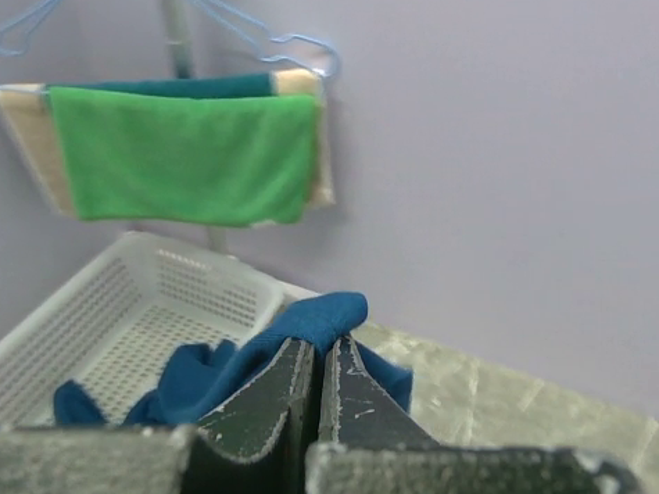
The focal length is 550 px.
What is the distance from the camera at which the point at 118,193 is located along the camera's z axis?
639mm

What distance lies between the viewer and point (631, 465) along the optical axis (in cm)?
64.2

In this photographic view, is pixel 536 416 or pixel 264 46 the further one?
pixel 536 416

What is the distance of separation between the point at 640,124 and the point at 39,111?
2.000ft

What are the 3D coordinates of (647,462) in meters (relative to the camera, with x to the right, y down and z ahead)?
(0.395, 0.268, 0.644)

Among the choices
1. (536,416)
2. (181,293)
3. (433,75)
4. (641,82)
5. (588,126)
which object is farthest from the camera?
(181,293)

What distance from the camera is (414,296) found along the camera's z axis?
75.0 centimetres

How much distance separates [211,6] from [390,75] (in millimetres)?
213

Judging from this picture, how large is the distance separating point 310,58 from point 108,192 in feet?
0.903

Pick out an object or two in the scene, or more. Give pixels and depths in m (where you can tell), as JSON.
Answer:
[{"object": "basket", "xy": [88, 337], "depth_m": 0.755}, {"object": "t-shirt", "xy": [233, 362]}, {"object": "green cloth", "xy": [185, 157], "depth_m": 0.617}]

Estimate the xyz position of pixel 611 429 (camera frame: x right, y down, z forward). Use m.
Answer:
(0.366, 0.237, 0.678)

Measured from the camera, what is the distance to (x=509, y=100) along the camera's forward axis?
20.95 inches

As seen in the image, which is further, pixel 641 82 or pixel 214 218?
pixel 214 218

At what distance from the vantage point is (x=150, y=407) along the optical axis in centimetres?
67.8

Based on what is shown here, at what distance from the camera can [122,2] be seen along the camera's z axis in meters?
0.648

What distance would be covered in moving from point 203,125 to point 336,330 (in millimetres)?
502

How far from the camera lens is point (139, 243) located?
821 mm

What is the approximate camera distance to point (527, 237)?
24.21 inches
